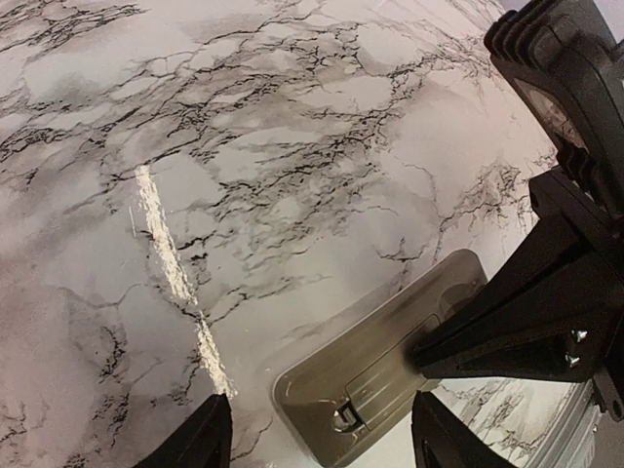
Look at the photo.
The remote control at x=366, y=355 has a depth from the camera of 12.4 centimeters.
The small latch at x=342, y=417 has a depth from the camera of 11.2 centimeters.
The marble table at x=245, y=146 has a depth from the camera of 14.7 centimeters.
The Euclidean distance from the remote control at x=366, y=355 to the marble table at x=245, y=146 measures 10.6 centimeters.
